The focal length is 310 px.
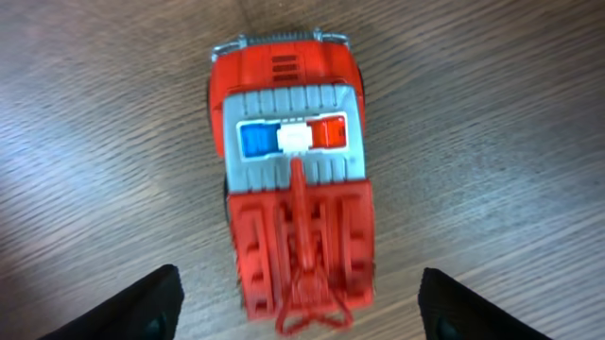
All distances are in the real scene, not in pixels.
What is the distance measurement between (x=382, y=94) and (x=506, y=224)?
0.360 feet

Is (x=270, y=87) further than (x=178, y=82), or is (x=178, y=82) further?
(x=178, y=82)

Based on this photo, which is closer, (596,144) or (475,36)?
(475,36)

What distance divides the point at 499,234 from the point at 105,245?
22.5cm

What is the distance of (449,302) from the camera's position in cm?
7.6

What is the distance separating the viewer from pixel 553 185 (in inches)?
6.91

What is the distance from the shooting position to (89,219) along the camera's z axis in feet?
0.523

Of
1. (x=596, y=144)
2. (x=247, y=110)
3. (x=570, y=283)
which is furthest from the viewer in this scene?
(x=570, y=283)

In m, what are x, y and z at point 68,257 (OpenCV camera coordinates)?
(-0.125, 0.048, 0.164)

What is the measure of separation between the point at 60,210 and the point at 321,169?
0.148 m

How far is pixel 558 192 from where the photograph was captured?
177 millimetres

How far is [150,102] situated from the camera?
14.7cm

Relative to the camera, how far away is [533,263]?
0.189m

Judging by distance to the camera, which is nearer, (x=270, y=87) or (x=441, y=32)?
(x=270, y=87)

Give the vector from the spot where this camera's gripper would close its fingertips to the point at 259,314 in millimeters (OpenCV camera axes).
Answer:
(-13, 13, 6)

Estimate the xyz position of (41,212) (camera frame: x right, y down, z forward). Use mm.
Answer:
(-133, 22, 156)

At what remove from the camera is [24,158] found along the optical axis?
0.489 feet

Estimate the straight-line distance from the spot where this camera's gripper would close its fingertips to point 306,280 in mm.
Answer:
4

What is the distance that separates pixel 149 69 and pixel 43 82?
49 millimetres

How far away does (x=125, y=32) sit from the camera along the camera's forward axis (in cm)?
13.8

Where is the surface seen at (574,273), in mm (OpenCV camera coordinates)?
(175, 67, 193)

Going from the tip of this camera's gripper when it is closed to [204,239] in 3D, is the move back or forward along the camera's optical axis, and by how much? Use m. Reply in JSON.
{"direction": "forward", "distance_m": 0.073}

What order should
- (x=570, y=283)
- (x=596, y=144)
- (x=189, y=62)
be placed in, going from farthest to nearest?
(x=570, y=283) → (x=596, y=144) → (x=189, y=62)

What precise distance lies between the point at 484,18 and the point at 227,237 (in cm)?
17.3

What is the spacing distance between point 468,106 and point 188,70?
0.142m

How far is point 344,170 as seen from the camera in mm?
91

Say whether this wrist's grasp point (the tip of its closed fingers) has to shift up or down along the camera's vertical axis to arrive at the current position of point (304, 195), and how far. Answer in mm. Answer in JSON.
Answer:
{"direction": "up", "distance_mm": 27}
